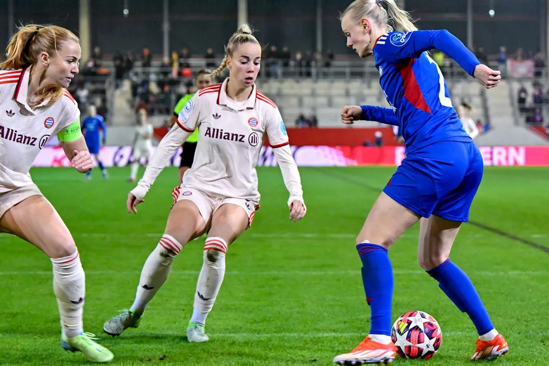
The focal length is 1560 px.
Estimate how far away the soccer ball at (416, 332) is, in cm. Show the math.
Edge pixels: (391, 334), (442, 334)
Real size ≈ 30.2 cm
Size in the image = 442 − 391 = 51 px
Distance = focal length × real size ÷ size in the image = 1560 × 30.2 ÷ 51 = 923.8 cm
